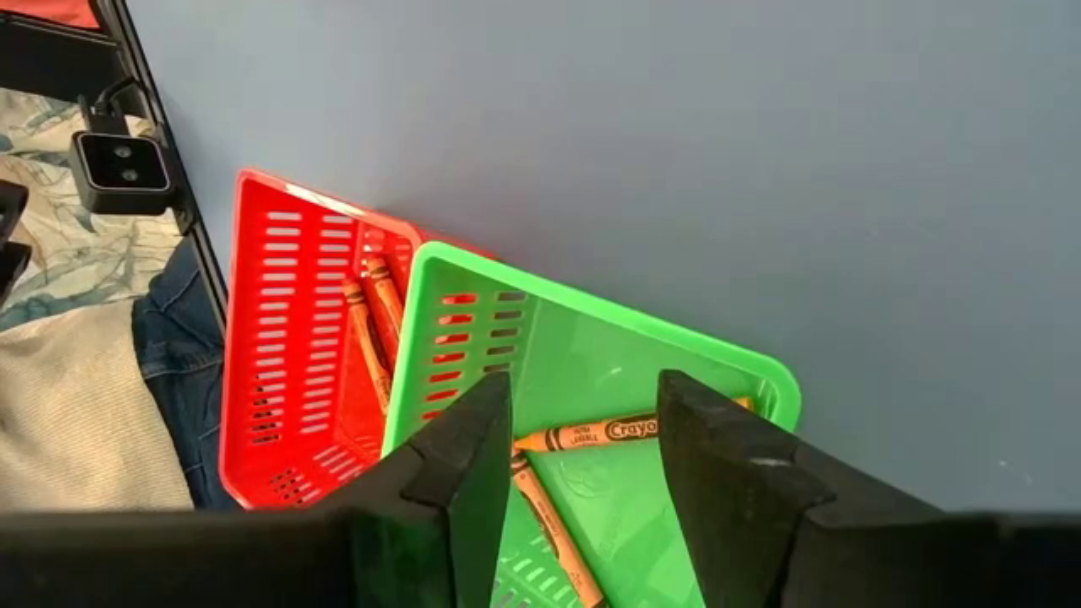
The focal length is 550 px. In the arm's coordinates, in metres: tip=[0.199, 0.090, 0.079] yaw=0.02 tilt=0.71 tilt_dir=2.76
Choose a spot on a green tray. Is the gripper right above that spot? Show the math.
Green tray: at (575, 389)
Spot straight below the gripper: (733, 340)
Offset right in the image ≈ -0.056 m
Offset up in the image ≈ -0.024 m
Image right, in the arm's axes = (cos(yaw), sin(yaw)) = (cos(0.02), sin(0.02)) = (1.000, 0.020)
Image up, in the arm's axes = (-sin(yaw), cos(yaw)) = (-0.020, 1.000)
Move = offset right * image right + offset up * image up = -0.056 * (1.000, 0.020) + (-0.024) * (-0.020, 1.000) = (-0.056, -0.025) m
Target = tip + move = (0.199, 0.090) + (-0.056, -0.025) = (0.143, 0.065) m
Distance to move = sqrt((-0.056)^2 + (-0.025)^2) = 0.061 m
Lined up (within 0.02 m)? 0.061 >= 0.02, so no
